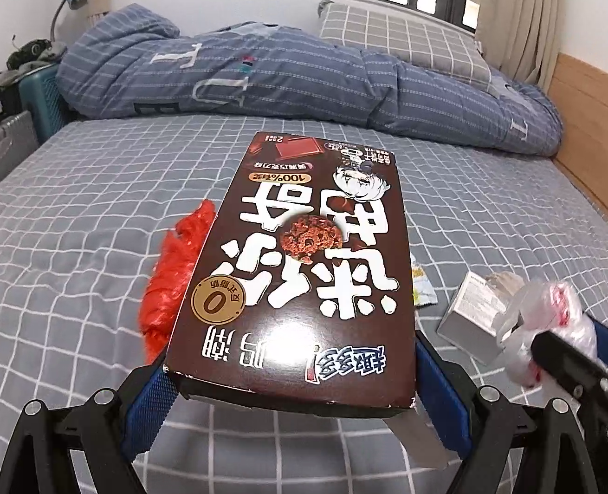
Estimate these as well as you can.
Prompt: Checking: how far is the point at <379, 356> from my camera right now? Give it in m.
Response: 0.093

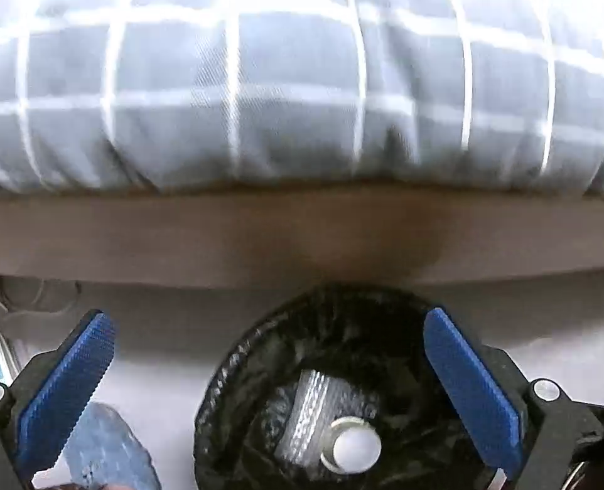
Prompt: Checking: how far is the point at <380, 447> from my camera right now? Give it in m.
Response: 0.469

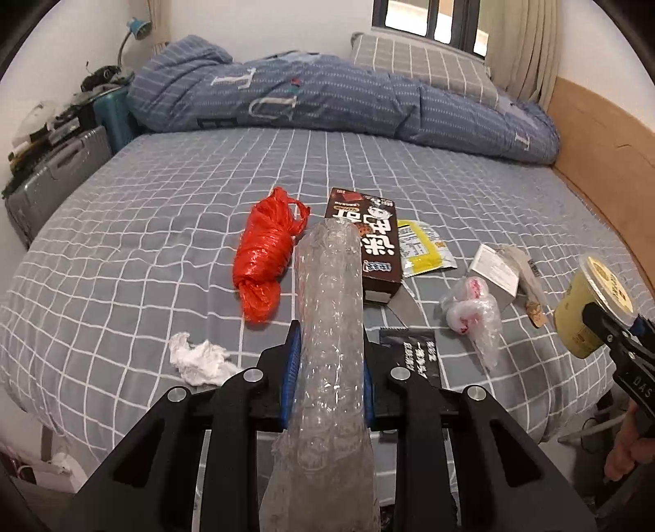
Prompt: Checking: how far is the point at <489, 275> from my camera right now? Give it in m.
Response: 0.261

